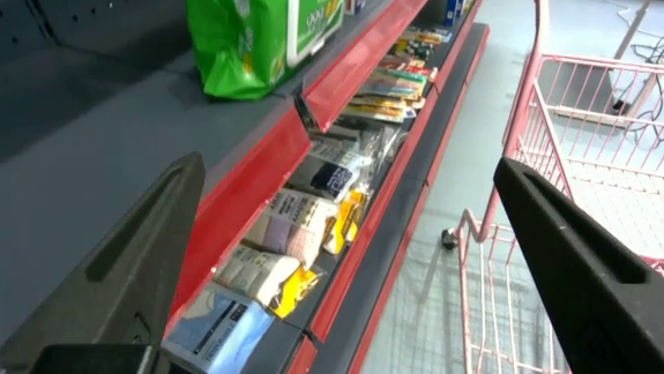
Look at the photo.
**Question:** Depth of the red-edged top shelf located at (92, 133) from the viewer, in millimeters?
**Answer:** Somewhere near 285 millimeters.

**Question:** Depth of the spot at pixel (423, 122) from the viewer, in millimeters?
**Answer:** Somewhere near 1061 millimeters.

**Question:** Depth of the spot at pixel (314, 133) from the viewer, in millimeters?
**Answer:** Somewhere near 338 millimeters.

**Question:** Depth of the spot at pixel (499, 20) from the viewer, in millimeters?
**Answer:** Somewhere near 2799 millimeters.

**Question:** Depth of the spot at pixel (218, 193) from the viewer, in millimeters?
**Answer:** Somewhere near 244 millimeters.

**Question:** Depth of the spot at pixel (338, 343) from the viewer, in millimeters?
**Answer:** Somewhere near 977 millimeters.

